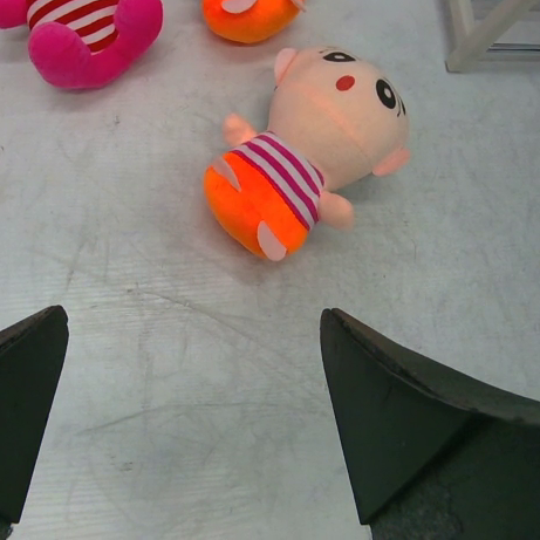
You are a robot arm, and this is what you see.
Question: If a cloth is pulled across the picture starting from the right edge, which gets covered first: the mid peach doll at (336, 130) or the pink-striped doll at (91, 29)?
Answer: the mid peach doll

Question: When shrinking the frame from the left edge only, which survives the crop longest, the pink-striped doll at (91, 29) or the mid peach doll at (336, 130)?
Answer: the mid peach doll

